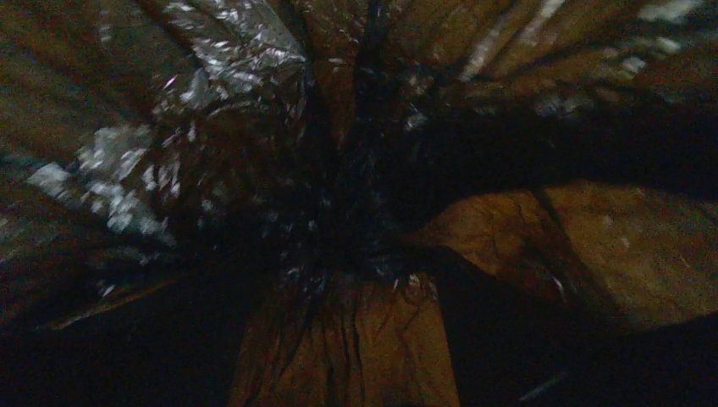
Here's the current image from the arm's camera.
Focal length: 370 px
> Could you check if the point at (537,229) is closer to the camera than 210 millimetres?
yes
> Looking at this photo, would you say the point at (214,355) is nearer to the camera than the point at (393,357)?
yes
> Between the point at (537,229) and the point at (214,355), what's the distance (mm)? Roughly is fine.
105 millimetres
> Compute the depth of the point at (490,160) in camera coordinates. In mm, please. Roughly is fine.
118 millimetres
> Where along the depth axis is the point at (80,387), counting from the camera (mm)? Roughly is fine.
56 millimetres
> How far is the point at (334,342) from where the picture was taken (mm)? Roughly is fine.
128 millimetres
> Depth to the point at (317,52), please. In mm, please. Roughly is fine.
111 millimetres
